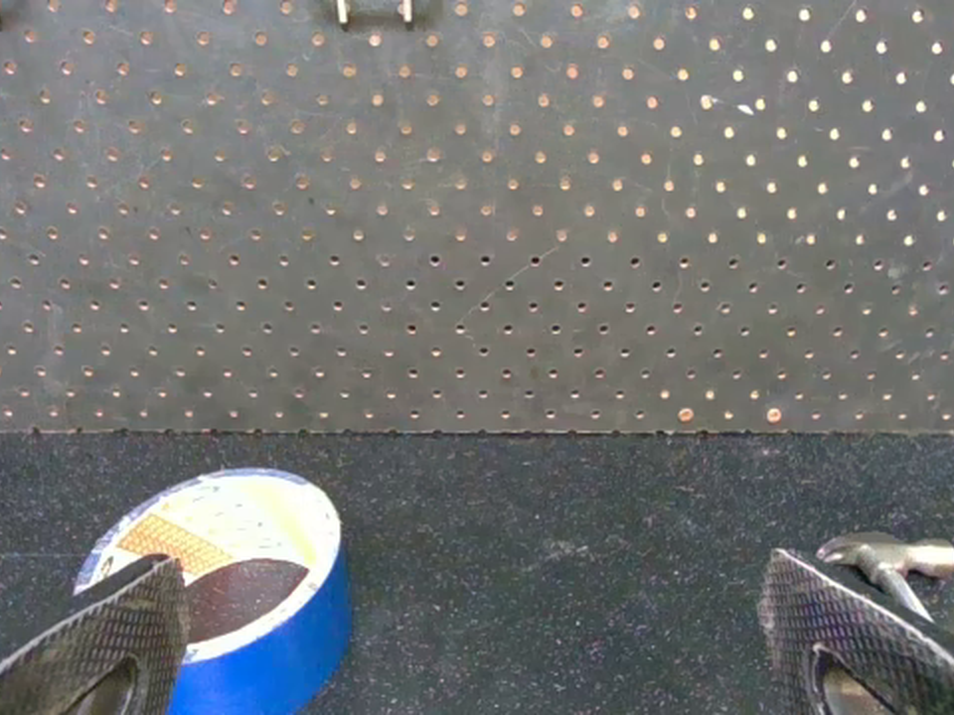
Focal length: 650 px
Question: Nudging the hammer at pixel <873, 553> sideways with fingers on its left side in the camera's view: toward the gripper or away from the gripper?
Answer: away from the gripper

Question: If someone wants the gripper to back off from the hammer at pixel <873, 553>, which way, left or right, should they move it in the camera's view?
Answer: left

